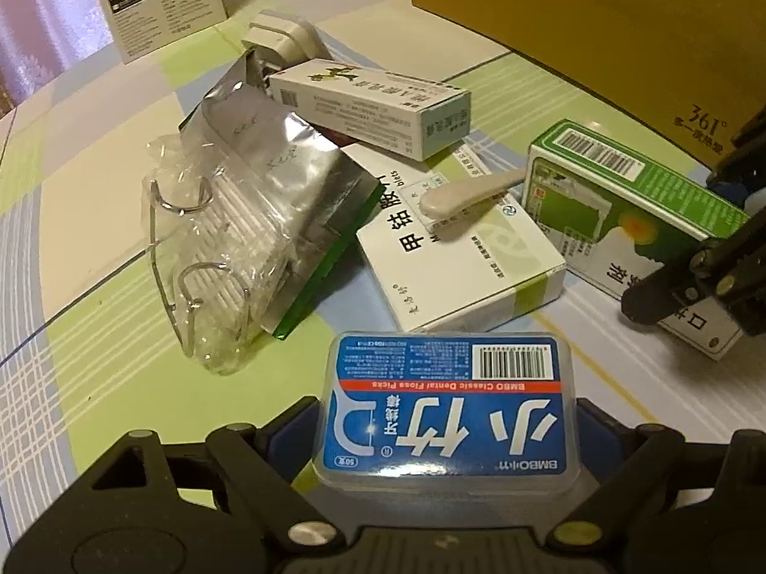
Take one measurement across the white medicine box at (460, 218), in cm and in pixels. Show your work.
True size: about 7.0 cm
Edges: (367, 262), (511, 195)
Size in the image = sqrt((511 - 367)^2 + (262 - 195)^2) = 159 px
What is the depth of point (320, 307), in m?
0.202
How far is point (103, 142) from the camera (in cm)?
28.8
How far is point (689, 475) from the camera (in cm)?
7.9
